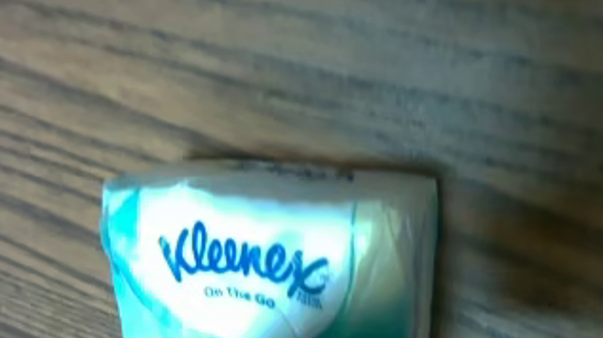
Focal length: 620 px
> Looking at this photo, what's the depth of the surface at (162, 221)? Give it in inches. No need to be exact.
4 in.
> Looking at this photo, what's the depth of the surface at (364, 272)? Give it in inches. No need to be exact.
4 in.
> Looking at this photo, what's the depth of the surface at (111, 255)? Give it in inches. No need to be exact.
4 in.
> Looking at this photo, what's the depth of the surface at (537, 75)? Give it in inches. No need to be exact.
4 in.
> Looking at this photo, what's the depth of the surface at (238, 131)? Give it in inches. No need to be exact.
5 in.
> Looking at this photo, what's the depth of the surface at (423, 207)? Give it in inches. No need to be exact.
4 in.
